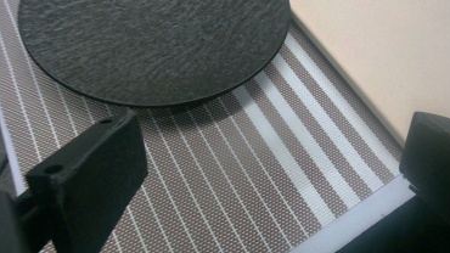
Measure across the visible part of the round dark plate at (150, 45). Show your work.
Physical size ≈ 17.3 cm
Edge pixels: (29, 54), (275, 54)
Size in pixels = 275 - 29 = 246 px
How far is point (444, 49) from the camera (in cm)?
24.6
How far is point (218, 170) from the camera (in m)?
0.182
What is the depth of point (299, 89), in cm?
21.7
